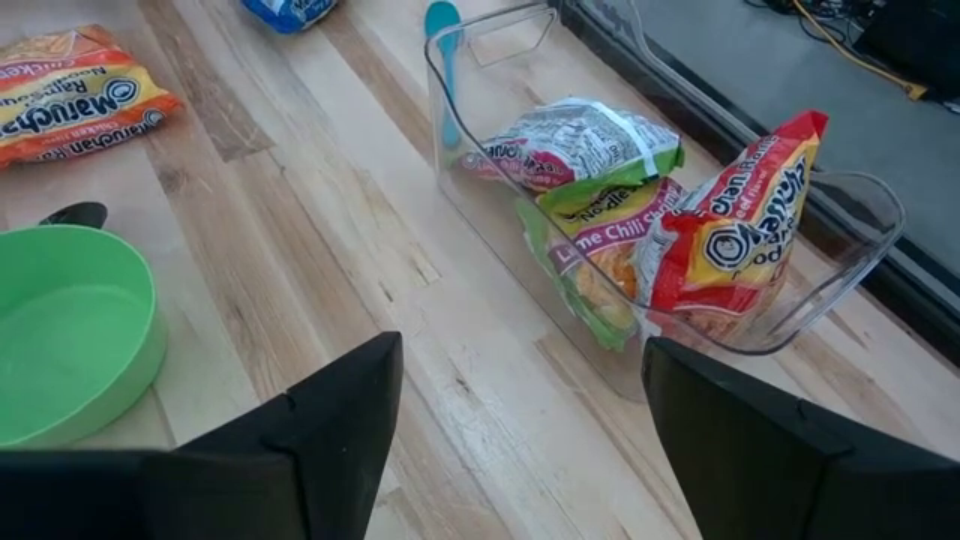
<question>sideways and vertical correction to aim the gripper at the packet at pixel column 81, row 98, in cm? Answer in a sentence.</question>
<answer>The sideways and vertical offset from the gripper's axis to the packet at pixel column 81, row 98 is 28.8 cm left and 5.2 cm up.</answer>
<question>Suppose you drive the end effector forward by 56 cm. Would you still come up short of the packet at pixel column 81, row 98? Return a boolean.</question>
<answer>false</answer>
